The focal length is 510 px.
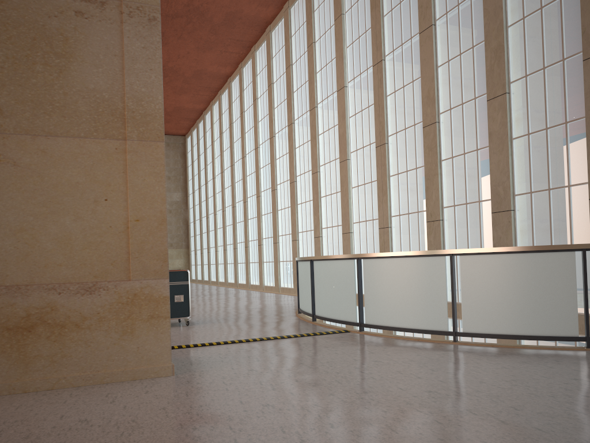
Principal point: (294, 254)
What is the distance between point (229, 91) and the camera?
43040mm

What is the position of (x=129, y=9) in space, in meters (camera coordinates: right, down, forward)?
(-2.45, -3.64, 7.58)

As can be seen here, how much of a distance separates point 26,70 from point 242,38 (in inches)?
1229

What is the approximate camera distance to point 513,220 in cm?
1514

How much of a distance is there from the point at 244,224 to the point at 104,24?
107ft

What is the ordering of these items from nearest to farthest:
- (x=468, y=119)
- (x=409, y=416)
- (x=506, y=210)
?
(x=409, y=416) < (x=506, y=210) < (x=468, y=119)

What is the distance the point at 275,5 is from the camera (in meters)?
31.2

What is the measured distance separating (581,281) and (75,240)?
1217cm

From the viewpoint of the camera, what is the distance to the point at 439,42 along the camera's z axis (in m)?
18.1

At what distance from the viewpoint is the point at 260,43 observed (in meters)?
35.7

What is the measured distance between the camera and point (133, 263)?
7.50 metres

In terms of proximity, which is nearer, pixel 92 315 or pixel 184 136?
pixel 92 315

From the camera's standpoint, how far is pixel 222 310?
18.4m

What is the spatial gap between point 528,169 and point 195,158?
47.1 meters

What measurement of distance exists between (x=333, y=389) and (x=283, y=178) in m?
26.8

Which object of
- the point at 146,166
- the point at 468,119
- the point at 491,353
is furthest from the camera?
the point at 468,119

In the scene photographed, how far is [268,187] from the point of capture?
35236 millimetres

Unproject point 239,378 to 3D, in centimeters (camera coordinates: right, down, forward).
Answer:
(-79, 177, 729)

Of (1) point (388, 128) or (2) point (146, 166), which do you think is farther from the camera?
(1) point (388, 128)

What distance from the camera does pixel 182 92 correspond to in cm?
4606

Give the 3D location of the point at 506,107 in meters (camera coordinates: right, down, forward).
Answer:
(6.31, -4.38, 15.18)

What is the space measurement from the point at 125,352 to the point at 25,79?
4067 millimetres

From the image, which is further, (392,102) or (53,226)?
(392,102)
